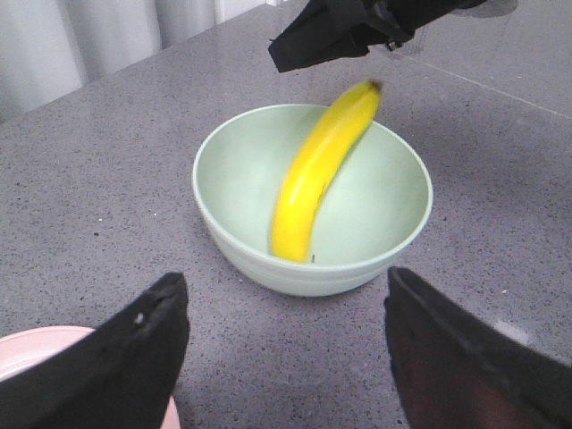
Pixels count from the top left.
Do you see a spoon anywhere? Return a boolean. False
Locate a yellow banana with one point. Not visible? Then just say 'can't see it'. [317, 167]
